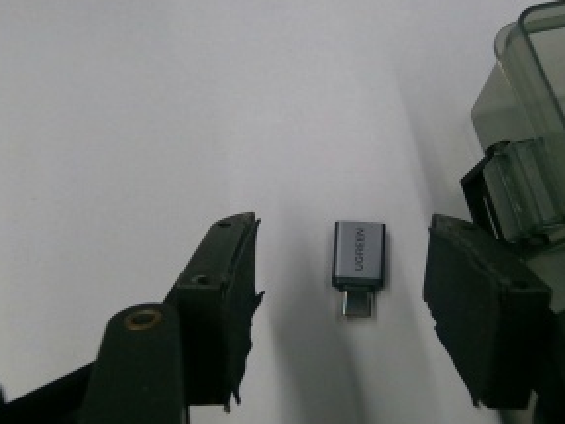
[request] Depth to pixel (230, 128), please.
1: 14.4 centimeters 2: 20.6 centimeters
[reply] 1
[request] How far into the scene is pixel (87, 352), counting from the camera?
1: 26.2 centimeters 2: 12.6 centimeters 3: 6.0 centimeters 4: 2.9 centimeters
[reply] 2
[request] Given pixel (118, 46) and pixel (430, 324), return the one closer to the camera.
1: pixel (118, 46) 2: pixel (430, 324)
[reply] 2
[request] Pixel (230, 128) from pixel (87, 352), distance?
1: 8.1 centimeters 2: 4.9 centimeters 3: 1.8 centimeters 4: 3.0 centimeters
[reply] 1
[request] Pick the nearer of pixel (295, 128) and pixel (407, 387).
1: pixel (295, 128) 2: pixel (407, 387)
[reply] 2
